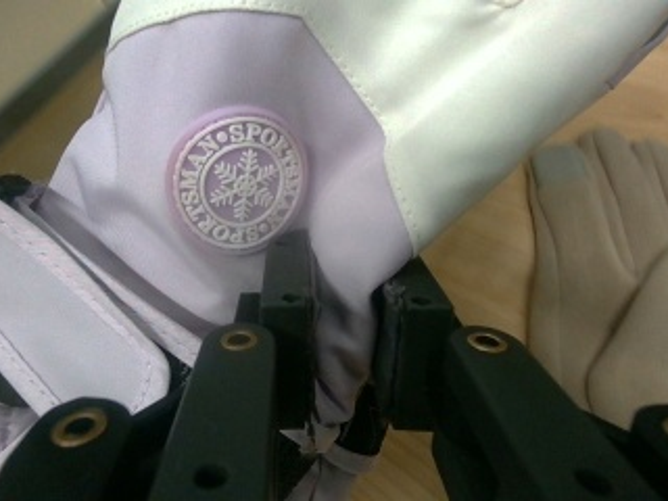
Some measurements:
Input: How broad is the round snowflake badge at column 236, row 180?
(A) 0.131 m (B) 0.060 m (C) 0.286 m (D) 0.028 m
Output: D
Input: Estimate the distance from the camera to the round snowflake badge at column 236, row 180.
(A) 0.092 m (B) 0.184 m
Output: A
